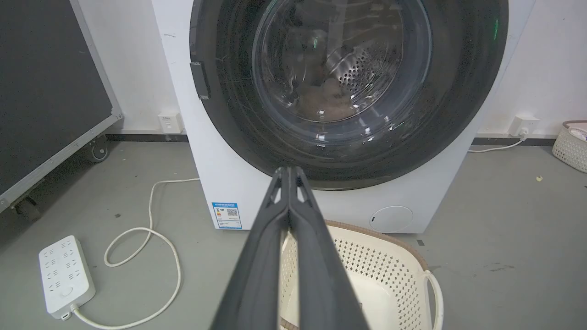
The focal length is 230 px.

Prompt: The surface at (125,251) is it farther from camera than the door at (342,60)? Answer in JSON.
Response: {"estimate": true}

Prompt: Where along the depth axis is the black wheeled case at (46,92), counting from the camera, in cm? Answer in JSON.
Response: {"estimate_cm": 71.9}

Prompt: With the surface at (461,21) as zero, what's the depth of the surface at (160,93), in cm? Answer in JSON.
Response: {"estimate_cm": 70.3}

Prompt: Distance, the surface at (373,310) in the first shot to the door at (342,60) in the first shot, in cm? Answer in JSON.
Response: {"estimate_cm": 54.9}

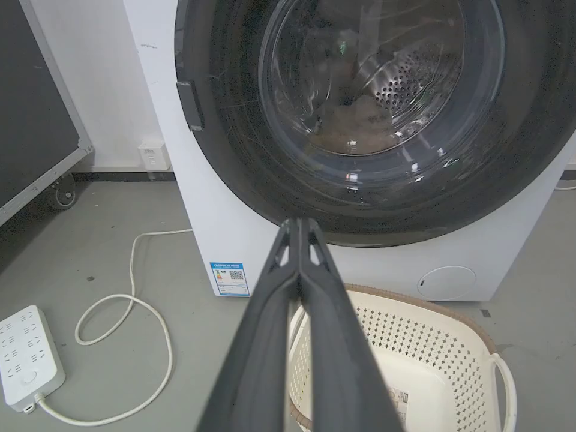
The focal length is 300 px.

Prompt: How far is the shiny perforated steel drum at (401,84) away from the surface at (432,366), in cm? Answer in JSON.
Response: {"estimate_cm": 49.7}

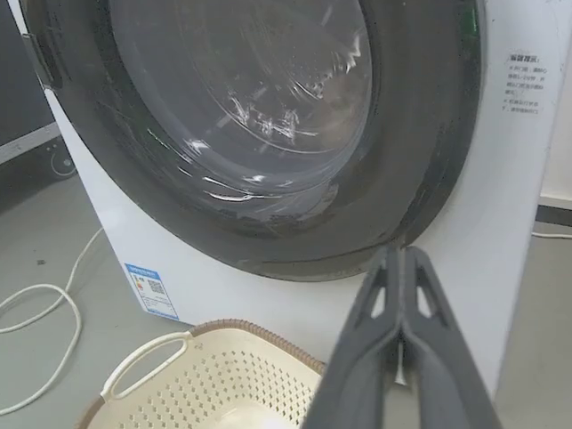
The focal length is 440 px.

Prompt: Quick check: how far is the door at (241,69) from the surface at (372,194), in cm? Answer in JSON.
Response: {"estimate_cm": 22.3}

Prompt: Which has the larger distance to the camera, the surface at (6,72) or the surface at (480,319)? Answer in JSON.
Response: {"estimate": "surface at (6,72)"}

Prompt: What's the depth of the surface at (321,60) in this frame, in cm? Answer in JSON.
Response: {"estimate_cm": 44.4}

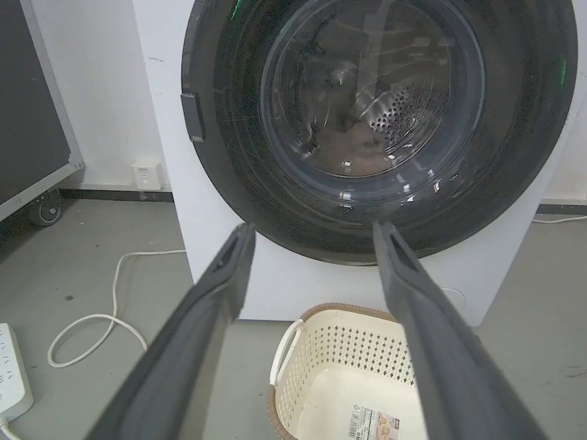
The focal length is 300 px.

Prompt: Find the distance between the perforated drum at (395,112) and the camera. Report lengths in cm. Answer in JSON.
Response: {"estimate_cm": 44.1}

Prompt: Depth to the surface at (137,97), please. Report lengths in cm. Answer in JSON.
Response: {"estimate_cm": 98.7}

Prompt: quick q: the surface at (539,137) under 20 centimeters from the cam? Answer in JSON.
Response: {"estimate": false}

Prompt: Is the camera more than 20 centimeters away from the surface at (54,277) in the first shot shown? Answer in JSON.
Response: {"estimate": true}

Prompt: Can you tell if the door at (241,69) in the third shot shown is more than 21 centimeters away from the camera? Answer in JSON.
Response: {"estimate": true}

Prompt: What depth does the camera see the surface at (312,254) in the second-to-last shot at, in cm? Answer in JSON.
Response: {"estimate_cm": 47.3}

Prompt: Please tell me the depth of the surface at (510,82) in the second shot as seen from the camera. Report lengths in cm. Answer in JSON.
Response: {"estimate_cm": 32.7}

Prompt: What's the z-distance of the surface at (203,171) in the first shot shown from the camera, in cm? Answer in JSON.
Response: {"estimate_cm": 54.0}

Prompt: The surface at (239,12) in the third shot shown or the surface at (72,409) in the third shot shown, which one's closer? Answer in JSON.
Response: {"estimate": "surface at (239,12) in the third shot shown"}

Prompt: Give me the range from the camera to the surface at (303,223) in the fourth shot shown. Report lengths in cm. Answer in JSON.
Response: {"estimate_cm": 48.2}

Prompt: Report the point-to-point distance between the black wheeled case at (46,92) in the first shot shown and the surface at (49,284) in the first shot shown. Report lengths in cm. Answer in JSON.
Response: {"estimate_cm": 62.0}

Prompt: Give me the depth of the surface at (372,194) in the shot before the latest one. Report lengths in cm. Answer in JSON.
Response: {"estimate_cm": 39.1}

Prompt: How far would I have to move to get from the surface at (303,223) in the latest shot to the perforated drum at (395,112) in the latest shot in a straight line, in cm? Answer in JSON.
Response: {"estimate_cm": 22.4}

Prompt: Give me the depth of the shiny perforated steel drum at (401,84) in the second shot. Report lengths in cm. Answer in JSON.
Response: {"estimate_cm": 40.1}

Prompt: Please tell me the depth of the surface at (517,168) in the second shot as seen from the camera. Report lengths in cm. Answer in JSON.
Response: {"estimate_cm": 35.8}

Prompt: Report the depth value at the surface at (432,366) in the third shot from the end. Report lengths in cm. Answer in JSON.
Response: {"estimate_cm": 53.3}

